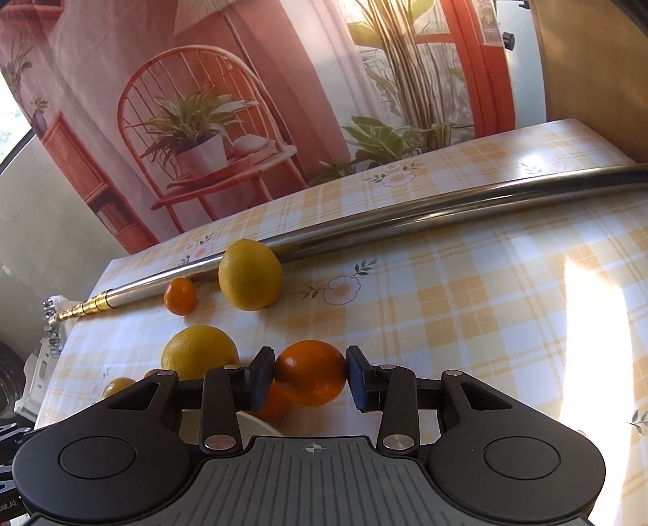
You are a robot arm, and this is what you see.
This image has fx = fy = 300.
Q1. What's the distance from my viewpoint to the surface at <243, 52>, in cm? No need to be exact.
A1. 46 centimeters

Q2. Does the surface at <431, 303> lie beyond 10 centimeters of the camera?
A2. Yes

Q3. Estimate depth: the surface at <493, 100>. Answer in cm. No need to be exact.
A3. 44 centimeters

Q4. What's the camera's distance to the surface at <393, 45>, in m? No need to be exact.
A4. 0.41 meters

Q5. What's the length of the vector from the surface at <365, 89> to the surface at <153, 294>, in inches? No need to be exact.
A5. 21 inches

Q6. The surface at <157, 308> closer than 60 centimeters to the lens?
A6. Yes

